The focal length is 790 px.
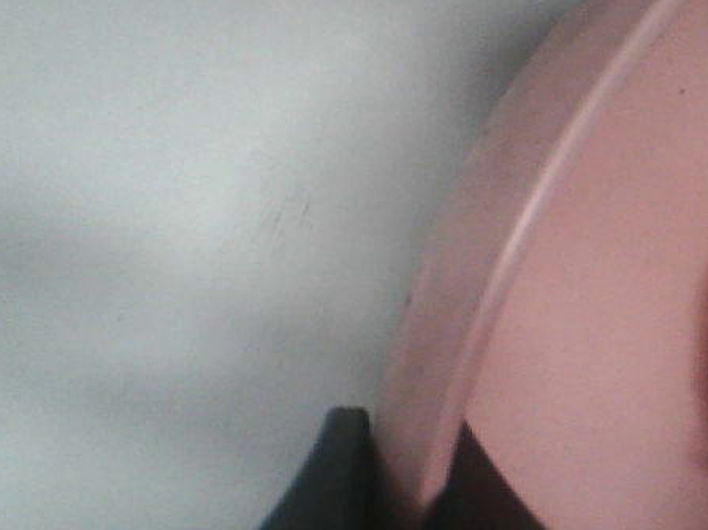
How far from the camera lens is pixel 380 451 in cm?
10.0

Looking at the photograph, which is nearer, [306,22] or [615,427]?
[615,427]

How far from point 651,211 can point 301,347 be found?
9.3cm

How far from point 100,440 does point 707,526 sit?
0.434ft

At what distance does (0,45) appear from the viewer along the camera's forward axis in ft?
0.50

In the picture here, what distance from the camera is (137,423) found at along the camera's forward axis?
18.3cm

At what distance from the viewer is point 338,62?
0.601 ft

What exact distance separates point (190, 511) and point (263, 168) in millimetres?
86

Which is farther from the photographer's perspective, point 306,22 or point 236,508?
point 236,508

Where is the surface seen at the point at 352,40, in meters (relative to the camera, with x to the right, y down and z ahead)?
(0.000, -0.052, 0.183)

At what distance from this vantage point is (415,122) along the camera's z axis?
0.20 metres

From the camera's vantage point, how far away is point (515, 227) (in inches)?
3.46

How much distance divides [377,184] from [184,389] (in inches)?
2.66

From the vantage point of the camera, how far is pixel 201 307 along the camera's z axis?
0.18m

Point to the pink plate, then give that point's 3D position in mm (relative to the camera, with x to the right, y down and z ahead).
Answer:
[593, 307], at (42, 8, 139)

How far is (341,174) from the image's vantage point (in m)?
0.19

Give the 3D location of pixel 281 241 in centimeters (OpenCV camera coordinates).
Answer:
(-1.7, -0.6, 18.8)

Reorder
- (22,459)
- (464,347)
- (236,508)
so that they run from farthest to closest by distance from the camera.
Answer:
(236,508), (22,459), (464,347)
